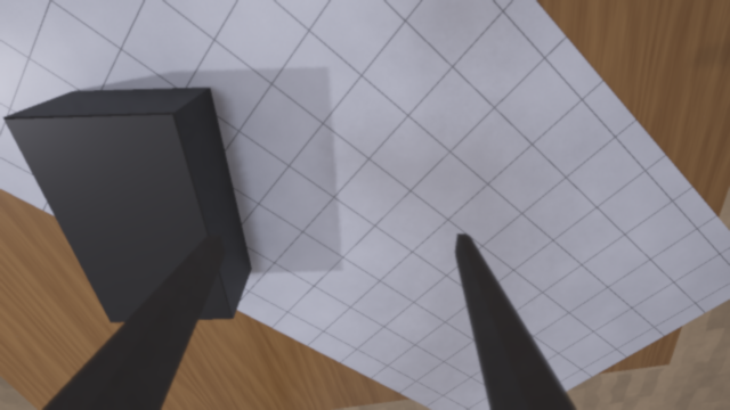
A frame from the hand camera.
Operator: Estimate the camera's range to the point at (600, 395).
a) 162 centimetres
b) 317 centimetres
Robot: a
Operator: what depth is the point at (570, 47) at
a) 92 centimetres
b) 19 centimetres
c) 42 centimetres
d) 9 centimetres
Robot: b
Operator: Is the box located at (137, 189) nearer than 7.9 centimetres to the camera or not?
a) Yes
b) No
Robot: b
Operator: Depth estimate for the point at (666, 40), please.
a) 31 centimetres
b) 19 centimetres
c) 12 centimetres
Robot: b
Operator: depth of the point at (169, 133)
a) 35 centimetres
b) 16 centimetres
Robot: b
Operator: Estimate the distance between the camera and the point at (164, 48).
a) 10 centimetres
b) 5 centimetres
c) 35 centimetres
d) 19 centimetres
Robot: d
